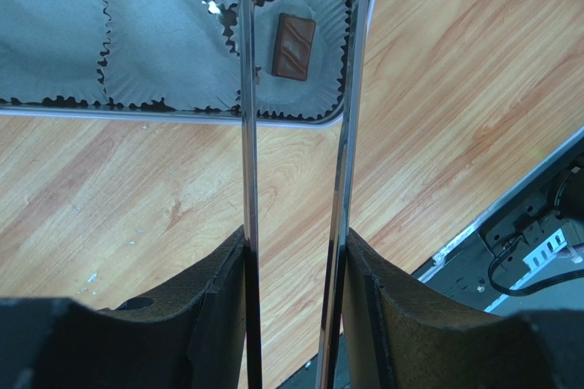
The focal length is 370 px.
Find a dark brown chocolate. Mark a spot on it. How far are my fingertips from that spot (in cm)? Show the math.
Where the fingertips would meet: pixel (296, 235), depth: about 14.9 cm
Dark brown chocolate: pixel (294, 45), depth: about 20.4 cm
Ahead = object depth - fingertip depth = 20.4 - 14.9 = 5.5 cm
Right of the fingertips: about -0.1 cm
Down from the fingertips: about -9.9 cm
Distance = sqrt(ahead^2 + right^2 + down^2) = sqrt(5.5^2 + (-0.1)^2 + (-9.9)^2) = 11.3 cm
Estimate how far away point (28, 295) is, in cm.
24.6
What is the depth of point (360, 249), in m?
0.116
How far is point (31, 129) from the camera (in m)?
0.204
